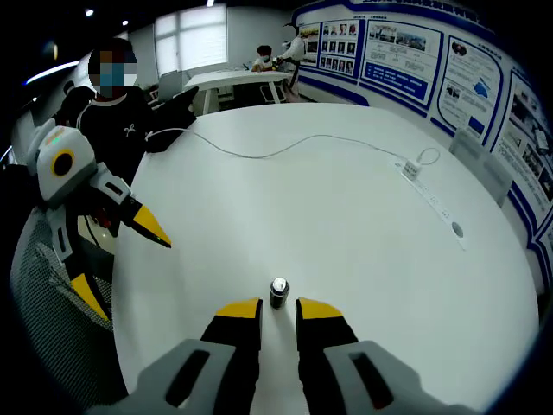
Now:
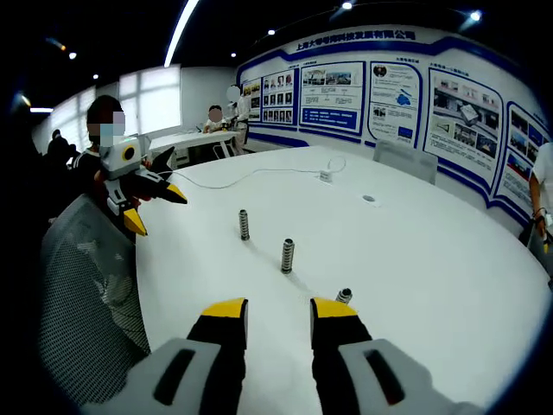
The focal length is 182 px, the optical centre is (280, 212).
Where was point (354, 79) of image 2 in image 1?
[429, 47]
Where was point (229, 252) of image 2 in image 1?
hidden
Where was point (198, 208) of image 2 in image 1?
[211, 203]
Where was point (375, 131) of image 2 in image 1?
[444, 111]
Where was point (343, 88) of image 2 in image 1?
[415, 53]
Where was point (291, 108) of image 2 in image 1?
[353, 59]
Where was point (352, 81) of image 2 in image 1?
[426, 48]
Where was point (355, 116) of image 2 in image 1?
[425, 87]
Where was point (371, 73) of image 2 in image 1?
[449, 48]
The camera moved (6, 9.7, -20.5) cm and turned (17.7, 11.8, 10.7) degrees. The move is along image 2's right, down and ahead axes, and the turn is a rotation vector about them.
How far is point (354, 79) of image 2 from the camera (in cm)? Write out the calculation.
In image 1: (429, 47)
Lens distortion: too large to triangulate
Depth ~ 175.2 cm
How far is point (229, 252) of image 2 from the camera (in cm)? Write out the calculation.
In image 1: hidden, so can't triangulate
Depth ~ 30.3 cm
